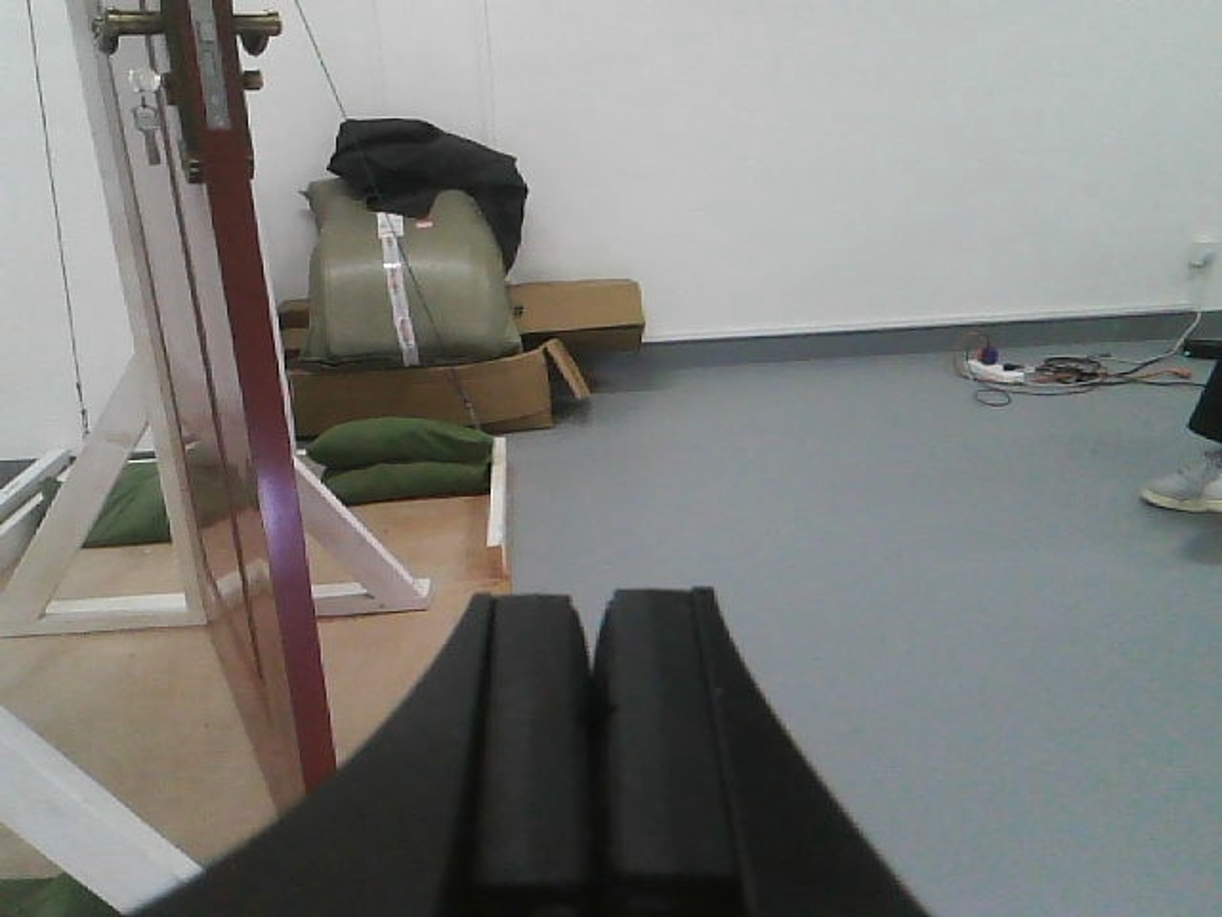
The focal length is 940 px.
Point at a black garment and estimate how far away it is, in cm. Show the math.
Pixel: (428, 163)
Edge pixels: (337, 136), (522, 219)
Span in the image = √((522 - 337)² + (219 - 136)²) = 203 px
Real span ≈ 61.5 cm
Distance from the camera = focal length × real span / span in the image = 940 × 61.5 / 203 = 284.8 cm
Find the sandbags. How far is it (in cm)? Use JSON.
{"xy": [400, 444], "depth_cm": 240.8}
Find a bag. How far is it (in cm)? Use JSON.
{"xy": [428, 289], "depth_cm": 276.7}
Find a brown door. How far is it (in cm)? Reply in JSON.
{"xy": [252, 384], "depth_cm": 93.5}
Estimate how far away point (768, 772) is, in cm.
9.0
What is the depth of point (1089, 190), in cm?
342.6
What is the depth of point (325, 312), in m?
2.727
